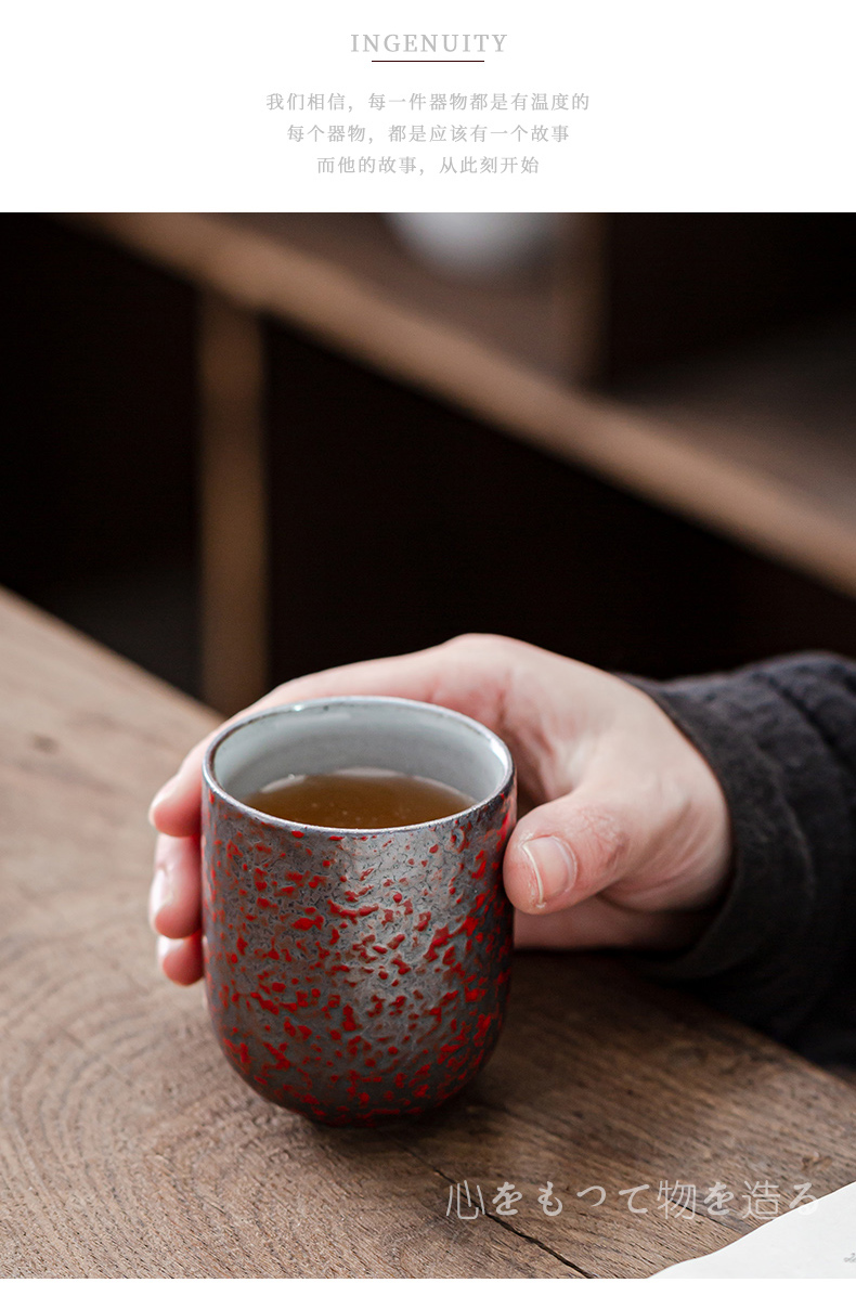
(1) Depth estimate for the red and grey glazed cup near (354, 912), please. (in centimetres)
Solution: Depth: 49.0cm.
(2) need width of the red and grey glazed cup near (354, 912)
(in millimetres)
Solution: That'd be about 72mm.
